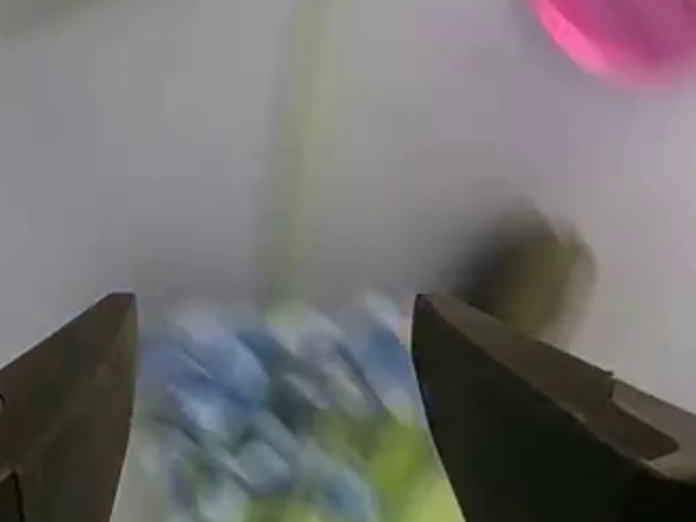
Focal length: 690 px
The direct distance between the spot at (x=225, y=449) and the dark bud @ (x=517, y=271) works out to 12 centimetres.
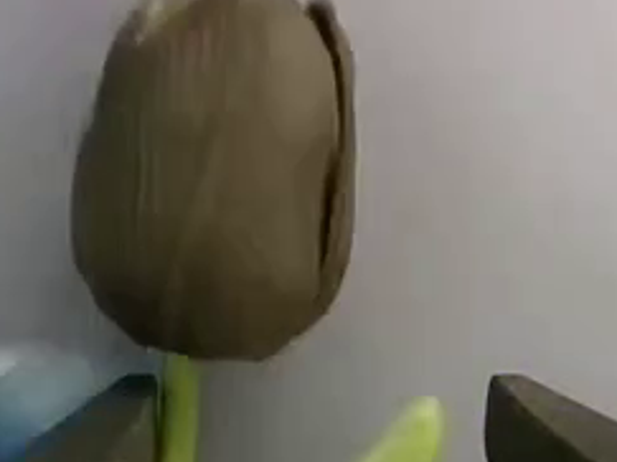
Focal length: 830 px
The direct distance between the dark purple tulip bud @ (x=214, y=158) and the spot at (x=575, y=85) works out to 7 centimetres.
